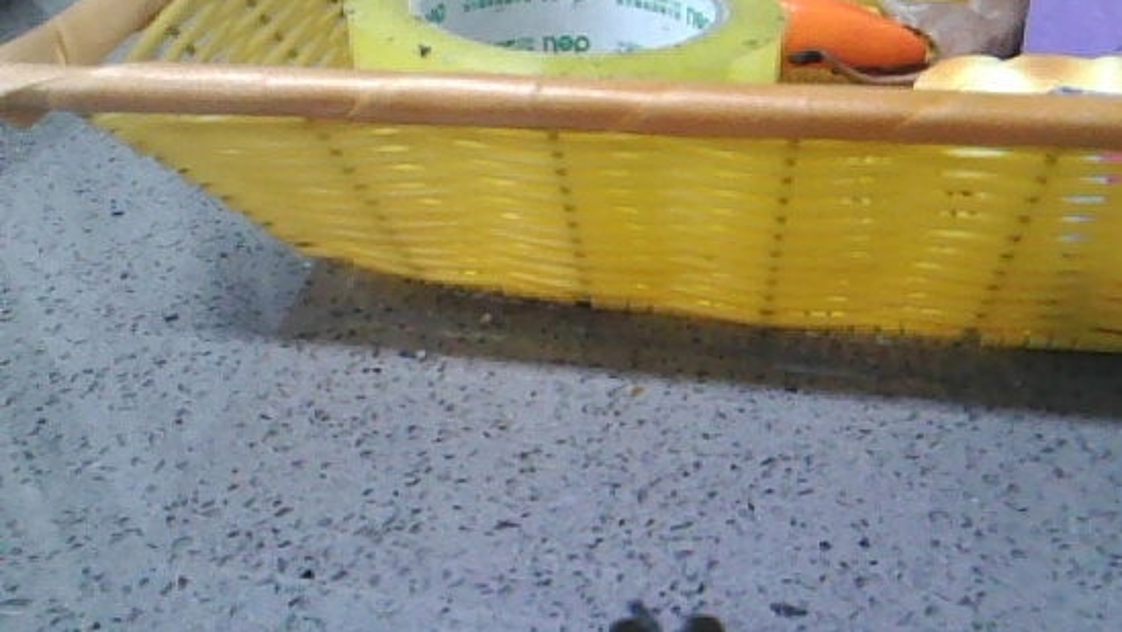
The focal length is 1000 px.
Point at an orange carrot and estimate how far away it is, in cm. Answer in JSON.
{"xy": [855, 33], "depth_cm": 34.6}
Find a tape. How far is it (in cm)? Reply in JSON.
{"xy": [534, 9], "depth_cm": 29.7}
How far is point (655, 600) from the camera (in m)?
0.177
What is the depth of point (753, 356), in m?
0.238
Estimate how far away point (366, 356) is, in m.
0.234
